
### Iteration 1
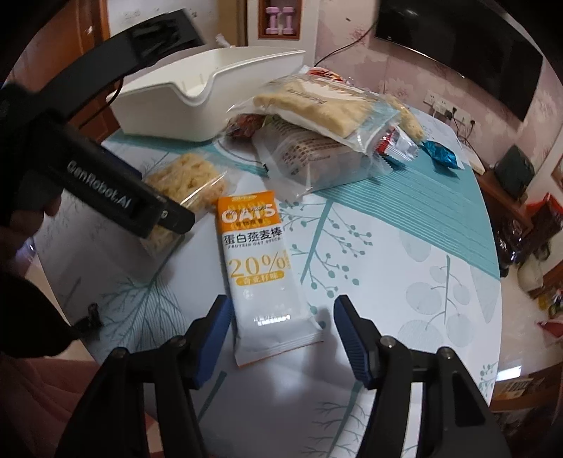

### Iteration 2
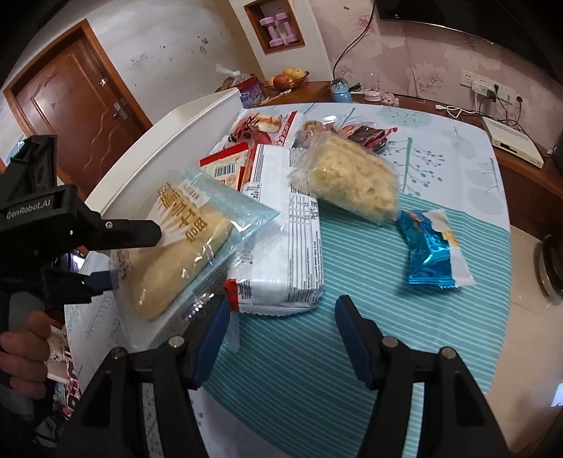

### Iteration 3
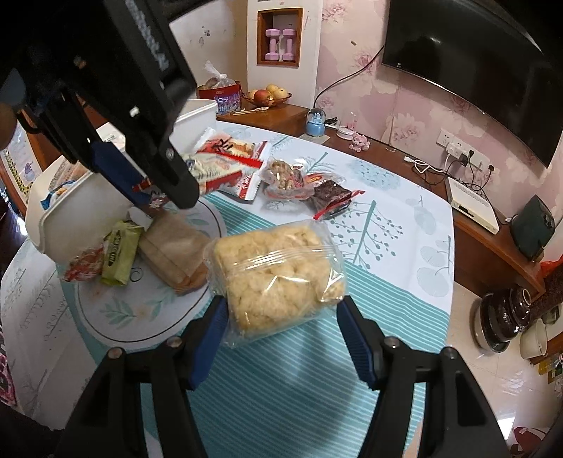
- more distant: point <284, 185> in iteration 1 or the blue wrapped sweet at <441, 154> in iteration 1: The blue wrapped sweet at <441, 154> in iteration 1.
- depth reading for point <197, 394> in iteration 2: 134 mm.
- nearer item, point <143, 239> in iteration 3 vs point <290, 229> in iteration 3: Point <290, 229> in iteration 3.
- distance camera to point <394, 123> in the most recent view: 933 mm.
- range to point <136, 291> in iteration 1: 137 mm.
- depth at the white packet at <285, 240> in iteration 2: 133 mm.
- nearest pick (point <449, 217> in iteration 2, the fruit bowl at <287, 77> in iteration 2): Point <449, 217> in iteration 2.
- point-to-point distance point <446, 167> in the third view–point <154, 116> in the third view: 1325 mm.
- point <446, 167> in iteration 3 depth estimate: 887 mm.
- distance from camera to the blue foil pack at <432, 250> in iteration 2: 111 mm.
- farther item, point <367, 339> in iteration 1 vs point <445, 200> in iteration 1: Point <445, 200> in iteration 1.
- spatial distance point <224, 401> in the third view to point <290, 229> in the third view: 131 mm.
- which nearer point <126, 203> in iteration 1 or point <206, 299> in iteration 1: Point <126, 203> in iteration 1.
